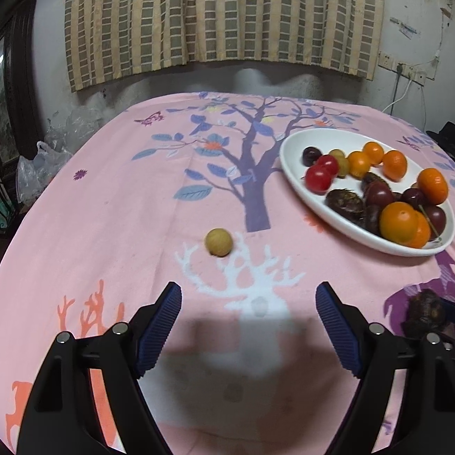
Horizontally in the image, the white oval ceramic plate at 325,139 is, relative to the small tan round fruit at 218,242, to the right.
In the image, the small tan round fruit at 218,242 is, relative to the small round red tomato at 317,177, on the left.
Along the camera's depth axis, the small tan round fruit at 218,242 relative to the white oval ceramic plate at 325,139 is closer.
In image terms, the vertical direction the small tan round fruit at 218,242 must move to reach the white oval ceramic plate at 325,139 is up.
